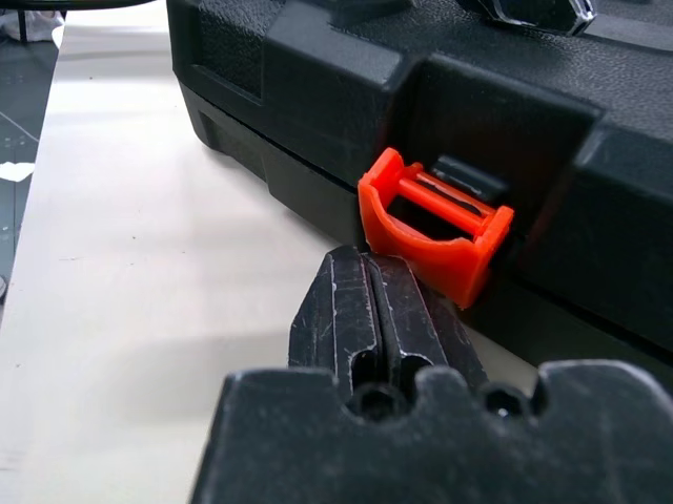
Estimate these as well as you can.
distant one of the spot at pixel (500, 259), the spot at pixel (199, 277) = The spot at pixel (199, 277).
distant one of the spot at pixel (52, 308), the spot at pixel (310, 320) = The spot at pixel (52, 308).
distant one of the spot at pixel (551, 438), the spot at pixel (280, 134) = The spot at pixel (280, 134).
the spot at pixel (153, 132) distance from lens = 0.168 m.
Euclidean the spot at pixel (153, 132)–the spot at pixel (52, 308) = 0.088 m.
the spot at pixel (199, 277) distance from the spot at pixel (500, 259) = 0.080 m.
measured distance the spot at pixel (310, 320) to the spot at pixel (551, 438) = 0.038 m.
